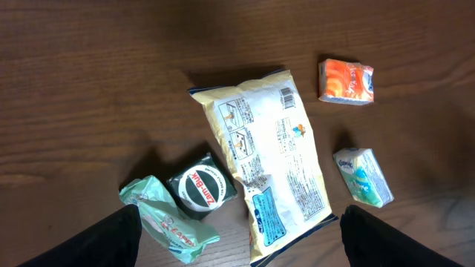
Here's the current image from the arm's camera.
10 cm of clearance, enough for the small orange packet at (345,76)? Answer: yep
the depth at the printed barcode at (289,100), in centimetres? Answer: Depth: 28.3 cm.
